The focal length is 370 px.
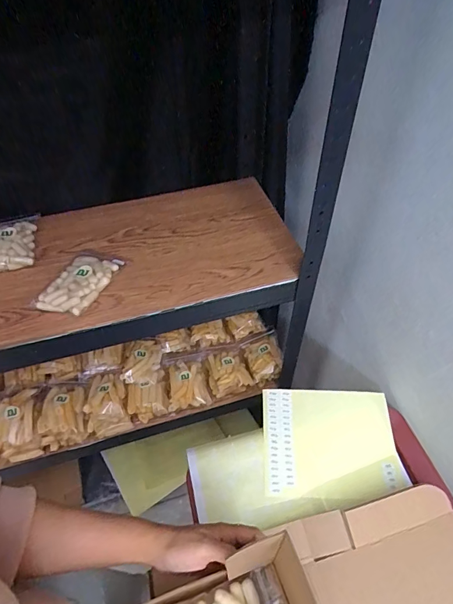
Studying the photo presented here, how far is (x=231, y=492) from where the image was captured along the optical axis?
55.7cm

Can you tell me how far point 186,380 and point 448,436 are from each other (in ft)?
1.639

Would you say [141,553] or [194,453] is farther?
[194,453]

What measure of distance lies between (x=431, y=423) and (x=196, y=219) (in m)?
0.516

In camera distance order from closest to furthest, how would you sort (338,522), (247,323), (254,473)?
(338,522)
(254,473)
(247,323)

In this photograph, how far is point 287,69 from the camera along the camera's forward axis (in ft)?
2.029

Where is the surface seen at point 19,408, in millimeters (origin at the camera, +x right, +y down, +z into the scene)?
(-420, 216, 757)

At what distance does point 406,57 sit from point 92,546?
0.620 metres

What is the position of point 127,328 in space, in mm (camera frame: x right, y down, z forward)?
(-149, 40, 563)

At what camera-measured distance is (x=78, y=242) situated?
67.5cm

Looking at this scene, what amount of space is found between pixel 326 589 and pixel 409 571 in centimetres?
11.2

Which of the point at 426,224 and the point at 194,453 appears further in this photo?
the point at 194,453

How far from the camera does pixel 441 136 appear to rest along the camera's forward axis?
421 mm

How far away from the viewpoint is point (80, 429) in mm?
765

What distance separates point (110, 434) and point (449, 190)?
75.1 cm

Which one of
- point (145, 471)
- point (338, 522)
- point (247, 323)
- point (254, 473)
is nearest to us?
point (338, 522)

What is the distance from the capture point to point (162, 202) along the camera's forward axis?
0.751 metres

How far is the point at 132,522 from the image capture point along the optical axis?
38.1cm

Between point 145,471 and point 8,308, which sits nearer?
point 8,308

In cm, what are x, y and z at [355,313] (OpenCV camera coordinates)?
(24.5, 2.2, 70.8)

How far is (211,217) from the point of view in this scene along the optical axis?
70.6 centimetres

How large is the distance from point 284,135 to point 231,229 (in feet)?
0.723

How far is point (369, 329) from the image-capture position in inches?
26.44
